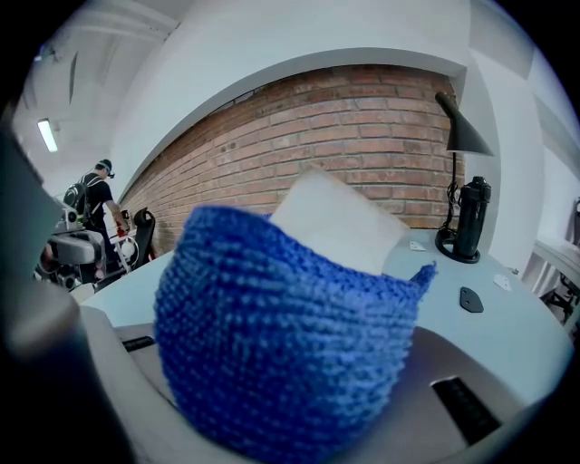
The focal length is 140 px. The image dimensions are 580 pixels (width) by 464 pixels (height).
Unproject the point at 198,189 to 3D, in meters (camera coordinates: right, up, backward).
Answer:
(-0.617, 0.276, -0.798)

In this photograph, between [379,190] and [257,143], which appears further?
[257,143]

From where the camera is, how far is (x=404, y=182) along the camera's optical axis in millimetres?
416

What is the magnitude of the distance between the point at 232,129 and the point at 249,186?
0.326 meters

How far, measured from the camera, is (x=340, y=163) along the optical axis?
48.3cm

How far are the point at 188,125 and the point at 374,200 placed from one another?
1.093 m

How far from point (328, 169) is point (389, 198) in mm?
267

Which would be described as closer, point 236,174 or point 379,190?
point 379,190

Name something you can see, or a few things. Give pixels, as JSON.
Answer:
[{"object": "cloth", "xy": [291, 335]}]

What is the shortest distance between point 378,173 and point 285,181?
0.383 m

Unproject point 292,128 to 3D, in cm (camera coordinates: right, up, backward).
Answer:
(0.9, 43.1, -49.6)

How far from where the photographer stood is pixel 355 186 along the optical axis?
491mm

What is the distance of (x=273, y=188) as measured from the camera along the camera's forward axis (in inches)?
24.19

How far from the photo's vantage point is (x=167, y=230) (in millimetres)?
1160

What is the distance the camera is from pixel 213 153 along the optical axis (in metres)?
0.669

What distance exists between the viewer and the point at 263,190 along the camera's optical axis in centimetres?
63.5

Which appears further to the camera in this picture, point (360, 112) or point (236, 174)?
point (236, 174)

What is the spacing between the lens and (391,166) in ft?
1.371
